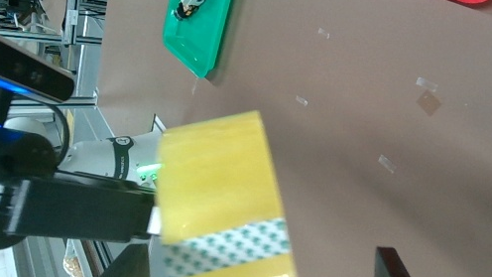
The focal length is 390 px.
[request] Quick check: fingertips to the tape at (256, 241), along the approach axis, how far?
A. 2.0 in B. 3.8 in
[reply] A
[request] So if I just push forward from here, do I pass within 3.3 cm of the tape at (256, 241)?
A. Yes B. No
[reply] A
